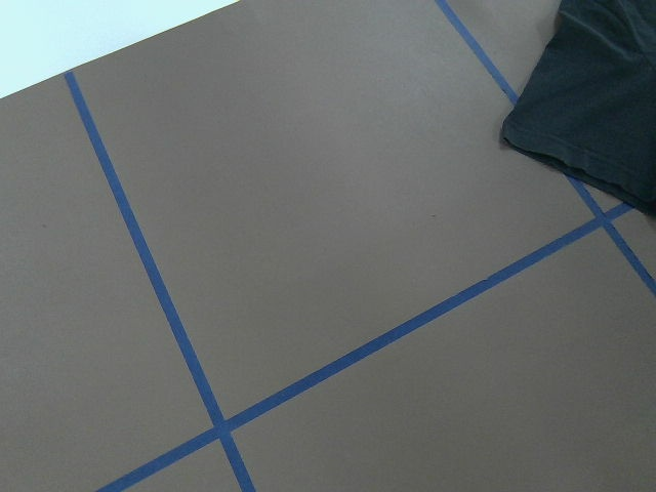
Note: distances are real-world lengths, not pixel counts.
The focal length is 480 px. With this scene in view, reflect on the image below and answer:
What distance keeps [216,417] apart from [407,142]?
315mm

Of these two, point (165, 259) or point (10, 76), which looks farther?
point (10, 76)

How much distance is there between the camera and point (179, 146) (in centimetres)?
47.9

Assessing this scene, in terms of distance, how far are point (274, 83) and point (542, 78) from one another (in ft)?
0.932

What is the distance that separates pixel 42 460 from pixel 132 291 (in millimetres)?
154

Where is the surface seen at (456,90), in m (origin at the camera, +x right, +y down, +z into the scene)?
(0.135, -0.166, 0.502)

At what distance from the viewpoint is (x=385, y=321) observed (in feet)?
1.409

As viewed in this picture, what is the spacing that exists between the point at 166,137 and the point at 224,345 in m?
0.219

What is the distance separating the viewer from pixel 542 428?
0.403m

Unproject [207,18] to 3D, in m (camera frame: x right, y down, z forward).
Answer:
(-0.133, -0.254, 0.525)

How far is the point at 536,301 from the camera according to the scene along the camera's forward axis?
43.6cm

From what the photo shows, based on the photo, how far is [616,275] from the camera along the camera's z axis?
0.444 meters

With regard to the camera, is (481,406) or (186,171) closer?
(481,406)

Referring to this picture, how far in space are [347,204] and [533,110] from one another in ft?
0.718

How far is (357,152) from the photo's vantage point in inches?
18.87

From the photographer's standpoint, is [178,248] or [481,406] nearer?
[481,406]

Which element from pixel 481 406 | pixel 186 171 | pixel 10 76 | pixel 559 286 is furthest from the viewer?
pixel 10 76

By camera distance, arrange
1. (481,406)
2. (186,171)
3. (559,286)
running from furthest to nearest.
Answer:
(186,171) → (559,286) → (481,406)

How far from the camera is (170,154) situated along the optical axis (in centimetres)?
47.6

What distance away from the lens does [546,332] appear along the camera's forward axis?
0.427m

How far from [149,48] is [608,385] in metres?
0.559

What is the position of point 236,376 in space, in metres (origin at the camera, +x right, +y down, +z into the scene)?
(-0.080, 0.111, 0.414)

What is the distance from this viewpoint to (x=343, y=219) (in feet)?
1.502
